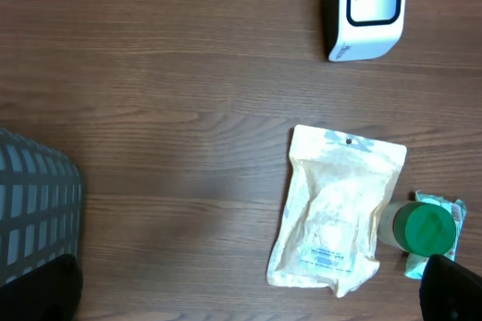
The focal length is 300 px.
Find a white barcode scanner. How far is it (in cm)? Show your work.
Position in the image: (364, 22)
Edges: (325, 30), (401, 30)
Apparent span = 401 − 325 = 76 px
Physical span ≈ 9.9 cm
Depth = focal length × physical span / apparent span = 300 × 9.9 / 76 = 39.1 cm
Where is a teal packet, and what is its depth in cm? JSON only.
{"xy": [460, 211], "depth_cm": 43.0}
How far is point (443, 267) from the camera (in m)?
0.083
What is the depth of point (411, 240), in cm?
35.9
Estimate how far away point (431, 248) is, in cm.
36.0
